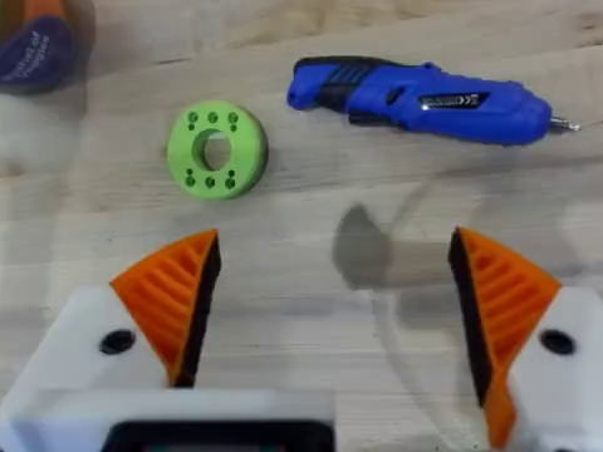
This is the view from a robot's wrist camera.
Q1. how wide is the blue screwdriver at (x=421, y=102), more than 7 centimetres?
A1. no

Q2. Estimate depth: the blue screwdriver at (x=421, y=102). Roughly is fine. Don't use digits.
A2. thirty-four centimetres

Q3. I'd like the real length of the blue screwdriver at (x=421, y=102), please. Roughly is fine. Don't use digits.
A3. twenty-two centimetres

